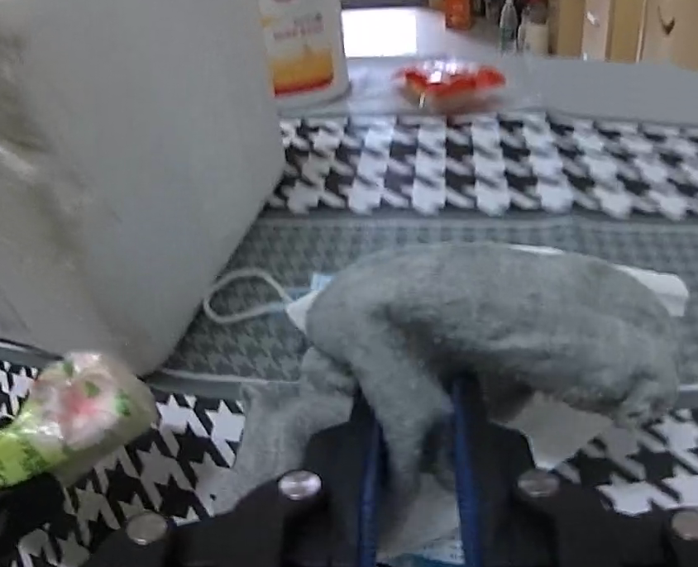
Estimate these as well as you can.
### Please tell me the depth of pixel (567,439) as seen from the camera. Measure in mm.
129 mm

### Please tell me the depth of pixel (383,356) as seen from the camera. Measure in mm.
98 mm

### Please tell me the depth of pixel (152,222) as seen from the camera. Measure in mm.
189 mm

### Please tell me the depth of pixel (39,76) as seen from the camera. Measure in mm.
121 mm

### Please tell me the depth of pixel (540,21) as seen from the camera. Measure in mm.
2188 mm

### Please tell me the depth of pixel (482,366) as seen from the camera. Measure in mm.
102 mm

